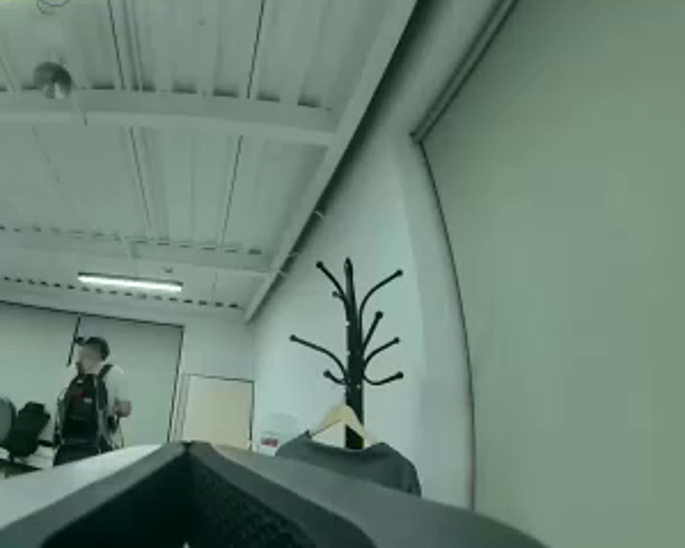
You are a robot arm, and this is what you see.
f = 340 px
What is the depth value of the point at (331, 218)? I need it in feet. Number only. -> 8.5
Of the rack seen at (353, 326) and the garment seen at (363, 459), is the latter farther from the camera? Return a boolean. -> false
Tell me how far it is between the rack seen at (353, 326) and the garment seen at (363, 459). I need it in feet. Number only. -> 1.4
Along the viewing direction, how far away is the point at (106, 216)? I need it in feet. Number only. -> 9.0
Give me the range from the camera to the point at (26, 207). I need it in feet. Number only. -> 7.8
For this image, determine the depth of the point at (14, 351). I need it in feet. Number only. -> 11.0
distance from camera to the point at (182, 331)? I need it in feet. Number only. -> 14.9
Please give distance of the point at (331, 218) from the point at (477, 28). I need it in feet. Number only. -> 5.0
